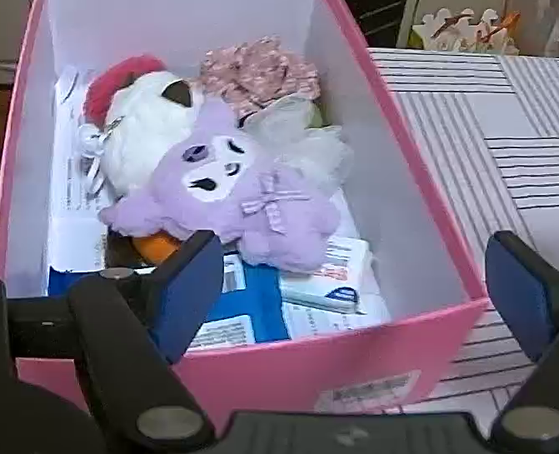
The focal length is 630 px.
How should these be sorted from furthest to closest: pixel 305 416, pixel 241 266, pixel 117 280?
pixel 241 266 → pixel 117 280 → pixel 305 416

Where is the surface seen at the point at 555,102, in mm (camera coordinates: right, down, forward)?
(246, -106, 509)

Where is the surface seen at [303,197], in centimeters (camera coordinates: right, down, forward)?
(1.3, -1.5, 32.5)

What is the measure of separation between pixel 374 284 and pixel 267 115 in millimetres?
121

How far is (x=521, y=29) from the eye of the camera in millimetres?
1300

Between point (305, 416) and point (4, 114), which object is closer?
point (305, 416)

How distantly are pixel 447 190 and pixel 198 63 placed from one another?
0.20 metres

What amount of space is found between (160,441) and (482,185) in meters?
0.41

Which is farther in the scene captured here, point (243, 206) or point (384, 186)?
point (384, 186)

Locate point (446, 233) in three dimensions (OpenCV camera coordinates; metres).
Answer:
(0.074, 0.004, 0.274)

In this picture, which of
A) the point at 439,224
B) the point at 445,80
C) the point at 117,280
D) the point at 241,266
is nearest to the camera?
the point at 117,280

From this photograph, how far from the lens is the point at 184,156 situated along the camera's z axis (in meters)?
0.33

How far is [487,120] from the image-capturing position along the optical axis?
19.02 inches

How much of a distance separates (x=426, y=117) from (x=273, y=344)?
1.020ft

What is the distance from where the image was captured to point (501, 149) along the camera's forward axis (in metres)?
0.46

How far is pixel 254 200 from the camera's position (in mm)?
317

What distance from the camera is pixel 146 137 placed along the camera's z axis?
34.5 centimetres

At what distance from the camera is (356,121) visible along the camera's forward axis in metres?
0.37

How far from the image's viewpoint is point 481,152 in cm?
45.8

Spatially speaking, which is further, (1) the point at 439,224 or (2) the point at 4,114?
(2) the point at 4,114

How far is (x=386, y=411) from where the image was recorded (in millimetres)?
317

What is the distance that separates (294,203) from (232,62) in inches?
5.62

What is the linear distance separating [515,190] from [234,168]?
0.23 meters
